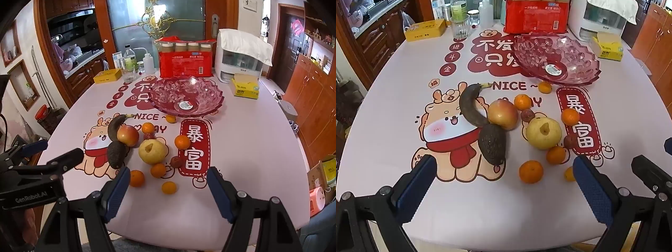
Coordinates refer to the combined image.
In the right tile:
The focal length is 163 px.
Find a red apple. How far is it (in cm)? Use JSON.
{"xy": [503, 114], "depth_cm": 31.7}
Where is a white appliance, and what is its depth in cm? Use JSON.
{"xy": [596, 10], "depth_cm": 48.9}
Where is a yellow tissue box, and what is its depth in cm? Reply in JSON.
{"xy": [608, 47], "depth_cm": 51.8}
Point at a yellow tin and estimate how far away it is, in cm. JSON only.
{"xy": [425, 30], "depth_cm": 58.3}
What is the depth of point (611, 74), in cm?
49.9
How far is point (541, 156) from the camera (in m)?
0.324
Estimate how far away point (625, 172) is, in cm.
28.9
